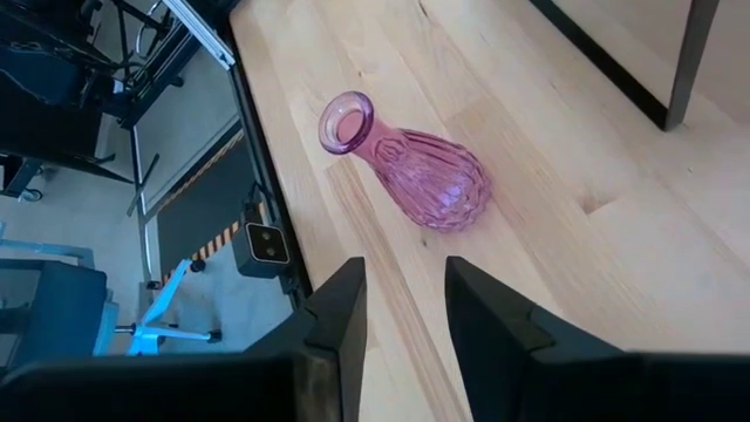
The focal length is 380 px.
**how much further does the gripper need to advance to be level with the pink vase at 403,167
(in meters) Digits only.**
0.130

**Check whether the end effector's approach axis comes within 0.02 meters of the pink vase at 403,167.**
yes

